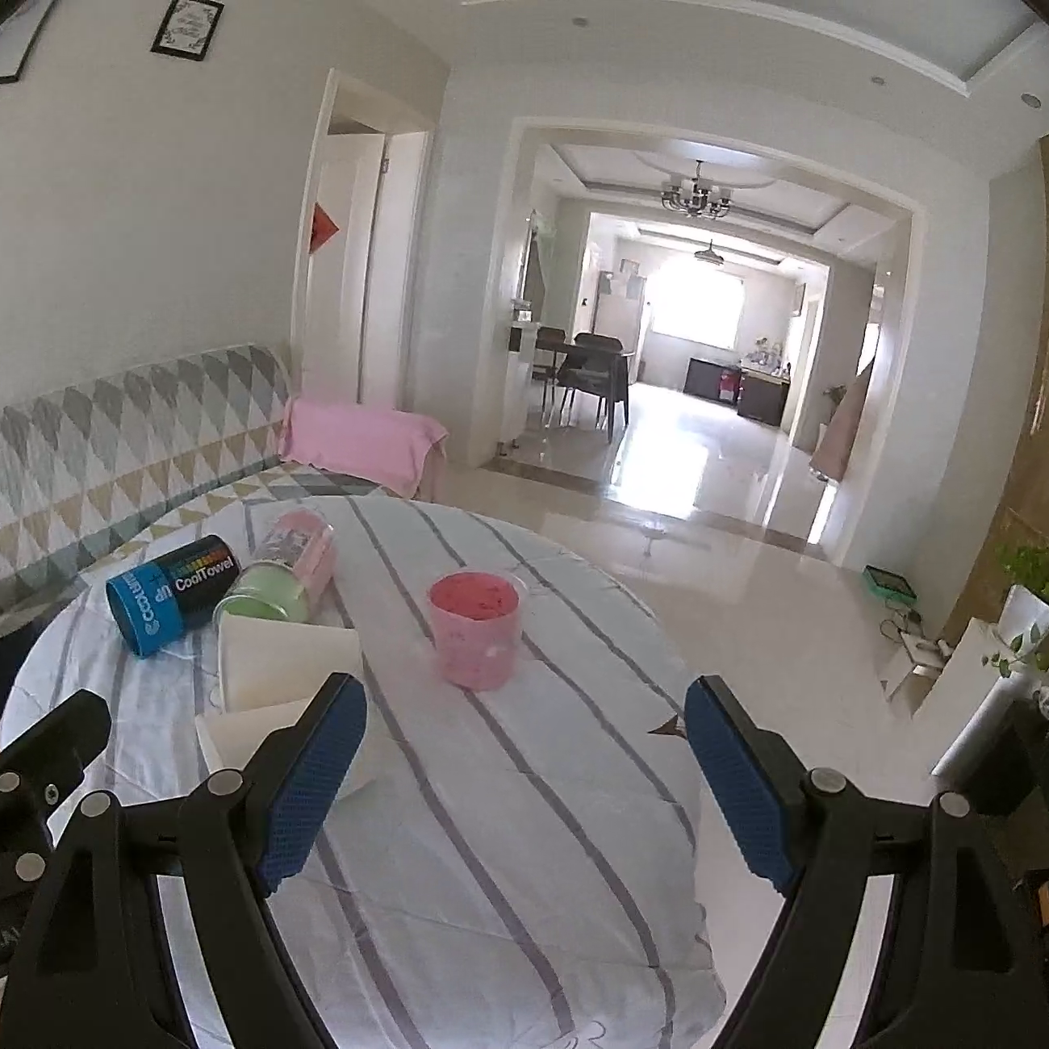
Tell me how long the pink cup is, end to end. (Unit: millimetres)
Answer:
Approx. 84mm.
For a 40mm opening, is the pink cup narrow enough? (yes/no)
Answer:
No.
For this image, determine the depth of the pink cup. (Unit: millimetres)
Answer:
Approx. 337mm.
